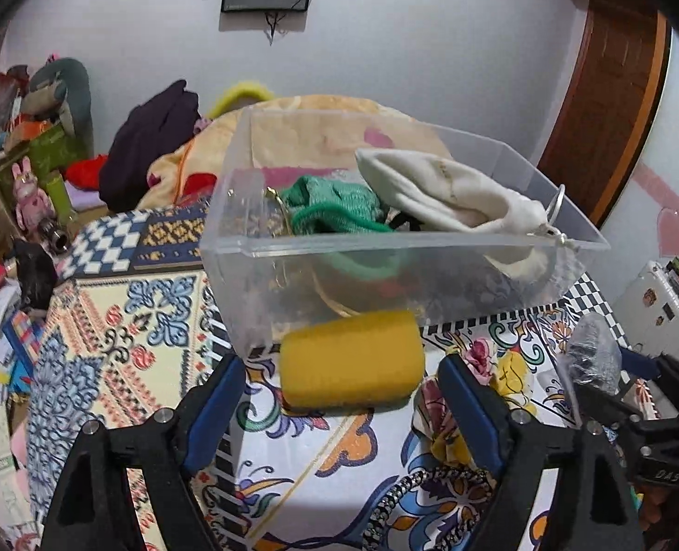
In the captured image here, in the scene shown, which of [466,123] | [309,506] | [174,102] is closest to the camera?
[309,506]

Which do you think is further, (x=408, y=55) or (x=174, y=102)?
(x=408, y=55)

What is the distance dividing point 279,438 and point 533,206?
0.541ft

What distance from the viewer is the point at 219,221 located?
89mm

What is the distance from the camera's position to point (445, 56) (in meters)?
1.171

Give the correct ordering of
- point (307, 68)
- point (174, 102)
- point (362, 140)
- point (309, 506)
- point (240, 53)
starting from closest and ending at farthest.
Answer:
point (309, 506)
point (362, 140)
point (174, 102)
point (240, 53)
point (307, 68)

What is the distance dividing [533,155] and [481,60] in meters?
0.985

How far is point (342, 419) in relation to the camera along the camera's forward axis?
12.2 centimetres

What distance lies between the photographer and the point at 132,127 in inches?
21.42

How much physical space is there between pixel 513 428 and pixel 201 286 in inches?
6.84

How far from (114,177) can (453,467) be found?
812 millimetres

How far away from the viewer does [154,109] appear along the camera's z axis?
57.2 centimetres

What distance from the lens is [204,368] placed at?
129mm

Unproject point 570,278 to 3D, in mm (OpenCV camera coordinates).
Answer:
(174, 1, 163)

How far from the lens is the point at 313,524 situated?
0.086 metres

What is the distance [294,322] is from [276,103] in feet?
2.397

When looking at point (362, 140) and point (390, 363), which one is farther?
point (362, 140)

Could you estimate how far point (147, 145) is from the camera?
531 mm

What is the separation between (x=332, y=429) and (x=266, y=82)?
150.1 centimetres

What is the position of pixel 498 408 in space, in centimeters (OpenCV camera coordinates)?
(4.8, 4.0, 7.0)

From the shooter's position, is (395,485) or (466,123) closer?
(395,485)

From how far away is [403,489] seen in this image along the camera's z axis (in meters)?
0.100

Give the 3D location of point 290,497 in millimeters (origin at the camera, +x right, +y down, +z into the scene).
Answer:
(-21, 95, 93)
